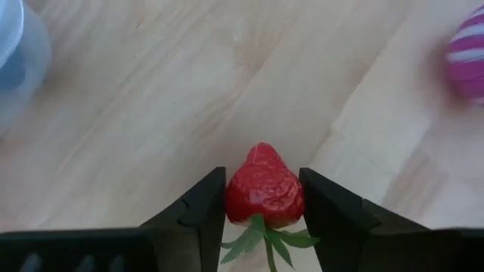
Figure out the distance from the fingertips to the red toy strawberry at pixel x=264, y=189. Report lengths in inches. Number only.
1
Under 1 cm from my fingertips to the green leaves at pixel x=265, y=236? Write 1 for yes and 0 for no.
0
